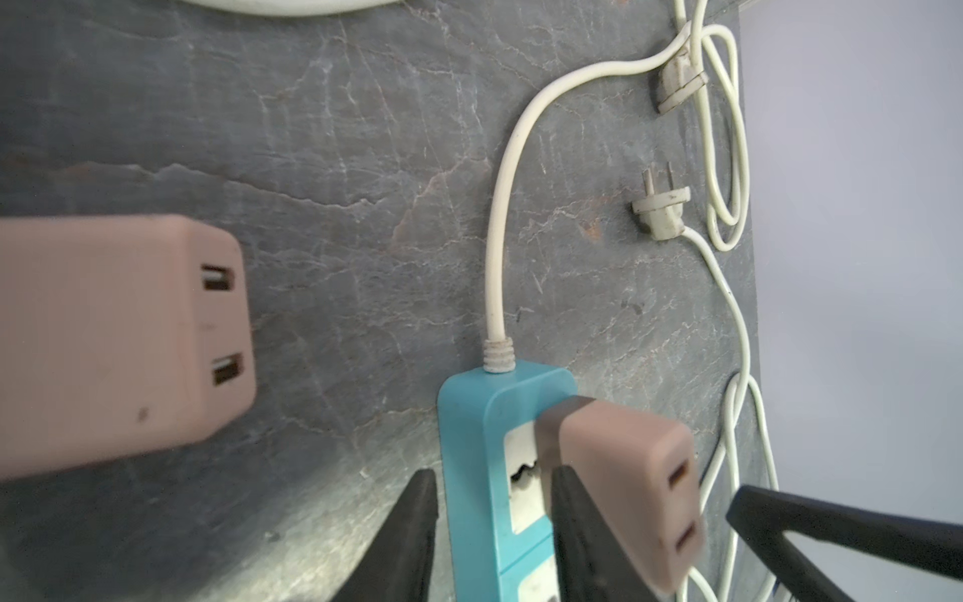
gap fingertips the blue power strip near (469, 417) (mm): 26
